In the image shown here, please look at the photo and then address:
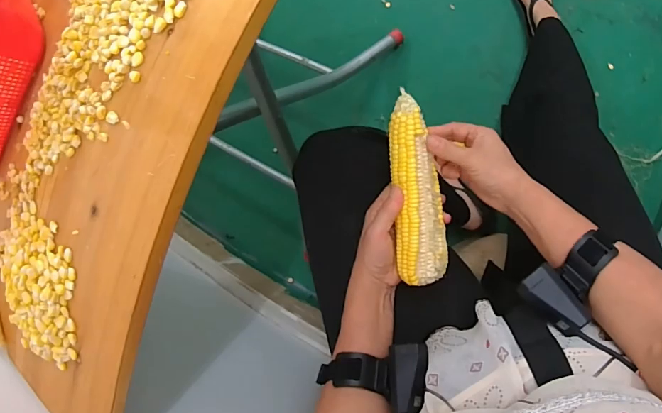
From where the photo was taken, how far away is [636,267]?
12.08 inches

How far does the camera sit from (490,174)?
1.318 ft

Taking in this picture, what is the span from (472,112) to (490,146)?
559 millimetres

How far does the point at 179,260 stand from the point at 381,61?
647 mm

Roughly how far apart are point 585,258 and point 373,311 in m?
0.212

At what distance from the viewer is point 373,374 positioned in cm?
39.9

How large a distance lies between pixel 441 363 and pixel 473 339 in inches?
1.58

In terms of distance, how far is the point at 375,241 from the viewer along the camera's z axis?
431 millimetres

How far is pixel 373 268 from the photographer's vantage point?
44.1 centimetres

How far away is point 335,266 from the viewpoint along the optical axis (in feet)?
1.776

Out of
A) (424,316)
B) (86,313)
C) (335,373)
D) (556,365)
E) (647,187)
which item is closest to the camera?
(556,365)

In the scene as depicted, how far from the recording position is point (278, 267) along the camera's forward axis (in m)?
1.070

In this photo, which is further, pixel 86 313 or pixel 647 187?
pixel 647 187

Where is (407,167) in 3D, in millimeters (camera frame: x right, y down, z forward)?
(76, -39, 426)

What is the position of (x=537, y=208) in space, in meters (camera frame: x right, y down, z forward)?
(0.190, 0.006, 0.375)

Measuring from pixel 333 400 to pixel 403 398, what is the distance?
2.53 inches

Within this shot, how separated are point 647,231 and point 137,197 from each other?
538 millimetres

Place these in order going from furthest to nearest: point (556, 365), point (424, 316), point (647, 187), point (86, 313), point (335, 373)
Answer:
point (647, 187), point (424, 316), point (335, 373), point (86, 313), point (556, 365)

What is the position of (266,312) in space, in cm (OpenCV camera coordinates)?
(-14.0, 22.6, 90.6)

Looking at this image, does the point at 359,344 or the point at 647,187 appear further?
the point at 647,187

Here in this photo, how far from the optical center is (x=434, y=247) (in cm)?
44.1

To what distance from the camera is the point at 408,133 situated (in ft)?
1.388
